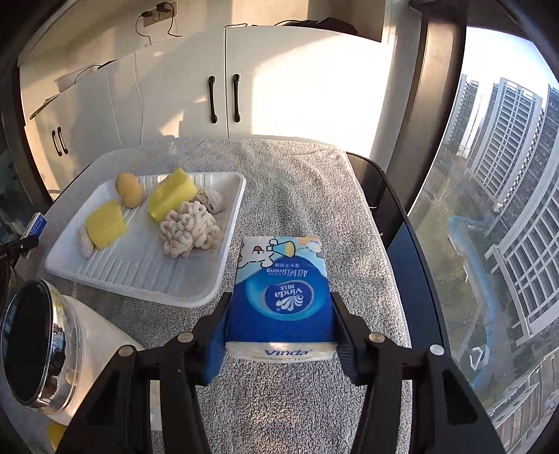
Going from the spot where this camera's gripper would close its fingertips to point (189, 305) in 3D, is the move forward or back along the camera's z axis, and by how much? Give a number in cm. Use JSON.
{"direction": "forward", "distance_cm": 2.2}

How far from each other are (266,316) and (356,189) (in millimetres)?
292

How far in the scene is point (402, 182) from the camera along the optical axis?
0.503 meters

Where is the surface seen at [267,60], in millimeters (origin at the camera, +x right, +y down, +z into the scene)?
(-29, -417, 360)

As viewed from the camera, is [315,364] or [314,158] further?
[314,158]

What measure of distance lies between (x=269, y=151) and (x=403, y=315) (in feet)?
1.189

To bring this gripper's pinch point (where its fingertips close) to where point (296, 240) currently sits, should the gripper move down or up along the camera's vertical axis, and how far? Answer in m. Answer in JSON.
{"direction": "up", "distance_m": 0.038}

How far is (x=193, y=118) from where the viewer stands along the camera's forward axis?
46.8cm

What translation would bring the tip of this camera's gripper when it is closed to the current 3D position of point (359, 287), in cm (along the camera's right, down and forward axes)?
(7.9, 0.9, 7.5)

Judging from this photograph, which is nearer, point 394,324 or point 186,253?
point 394,324

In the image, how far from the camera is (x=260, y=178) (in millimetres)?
325

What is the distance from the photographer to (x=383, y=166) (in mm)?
537

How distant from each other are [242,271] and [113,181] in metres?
0.341

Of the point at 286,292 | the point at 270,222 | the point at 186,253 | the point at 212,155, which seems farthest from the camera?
the point at 212,155

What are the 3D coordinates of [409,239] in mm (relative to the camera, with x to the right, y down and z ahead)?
(184, -5, 266)

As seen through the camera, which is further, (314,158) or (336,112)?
(336,112)

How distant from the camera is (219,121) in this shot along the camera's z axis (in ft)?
1.573

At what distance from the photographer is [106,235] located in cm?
21.2

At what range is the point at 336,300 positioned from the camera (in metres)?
0.101

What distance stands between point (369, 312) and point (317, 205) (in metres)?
0.159

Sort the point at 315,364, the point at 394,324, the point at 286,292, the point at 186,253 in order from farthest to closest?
the point at 186,253, the point at 394,324, the point at 315,364, the point at 286,292

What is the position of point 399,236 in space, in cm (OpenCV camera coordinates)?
(16.8, -0.9, 26.8)

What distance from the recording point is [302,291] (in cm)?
10.1

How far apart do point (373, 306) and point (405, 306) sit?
0.148 ft

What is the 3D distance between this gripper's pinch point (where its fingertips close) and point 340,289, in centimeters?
9.2

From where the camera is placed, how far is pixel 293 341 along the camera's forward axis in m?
0.084

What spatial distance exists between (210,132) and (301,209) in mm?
401
